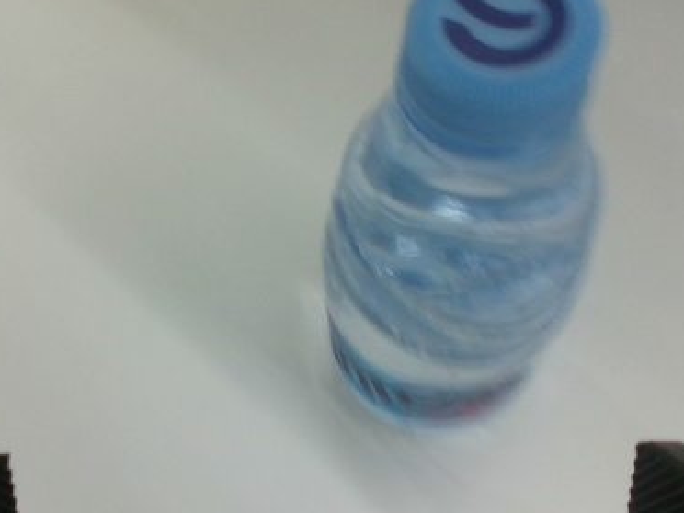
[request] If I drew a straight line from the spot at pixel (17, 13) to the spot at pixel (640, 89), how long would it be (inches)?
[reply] 9.7
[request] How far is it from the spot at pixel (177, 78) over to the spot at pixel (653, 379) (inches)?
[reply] 7.9
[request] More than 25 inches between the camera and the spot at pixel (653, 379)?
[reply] no
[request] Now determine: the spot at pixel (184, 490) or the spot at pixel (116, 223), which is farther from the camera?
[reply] spot at pixel (116, 223)
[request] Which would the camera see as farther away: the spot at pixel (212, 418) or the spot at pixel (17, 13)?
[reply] spot at pixel (17, 13)
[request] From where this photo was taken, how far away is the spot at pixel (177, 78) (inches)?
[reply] 12.6
